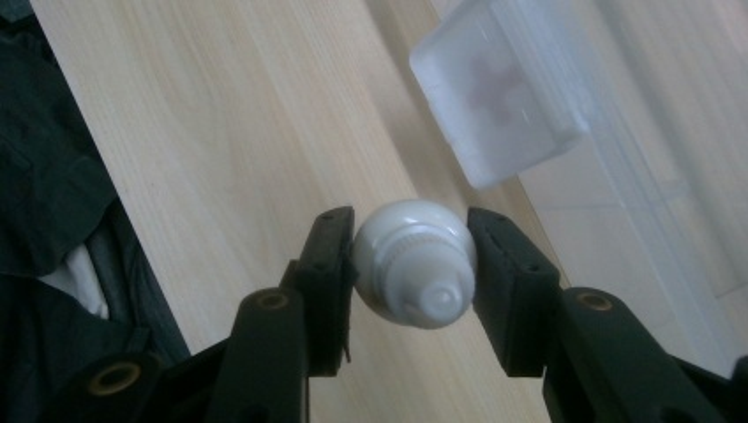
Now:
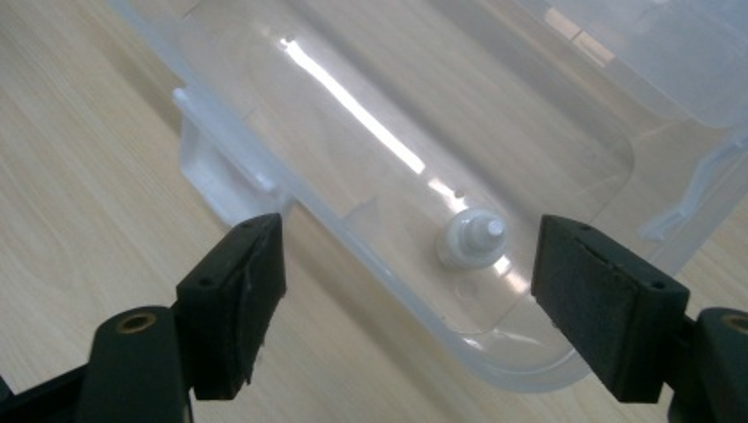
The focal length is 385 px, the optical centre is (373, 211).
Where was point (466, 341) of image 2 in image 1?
hidden
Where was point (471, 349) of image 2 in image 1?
hidden
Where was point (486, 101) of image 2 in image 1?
[724, 88]
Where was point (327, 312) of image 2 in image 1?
hidden
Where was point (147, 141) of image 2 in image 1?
[330, 6]
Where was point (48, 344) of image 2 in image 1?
[180, 197]
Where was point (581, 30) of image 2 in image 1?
out of view
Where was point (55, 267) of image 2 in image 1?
[200, 117]
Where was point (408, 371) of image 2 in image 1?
hidden
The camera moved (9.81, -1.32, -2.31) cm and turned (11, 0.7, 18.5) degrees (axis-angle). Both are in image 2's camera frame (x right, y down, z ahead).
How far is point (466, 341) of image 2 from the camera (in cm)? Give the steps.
In image 1: hidden, so can't triangulate
Depth by eye ≈ 23.3 cm
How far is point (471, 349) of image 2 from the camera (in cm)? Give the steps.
In image 1: hidden, so can't triangulate
Depth by eye ≈ 23.2 cm
